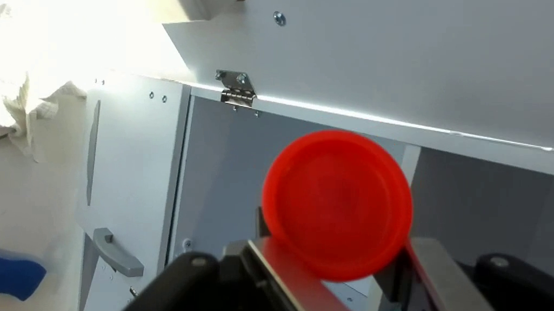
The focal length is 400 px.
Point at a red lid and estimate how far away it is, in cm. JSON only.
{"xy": [338, 205], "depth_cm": 12.9}
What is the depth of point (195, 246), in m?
0.450
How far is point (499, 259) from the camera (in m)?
0.107
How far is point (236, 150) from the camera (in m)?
0.450
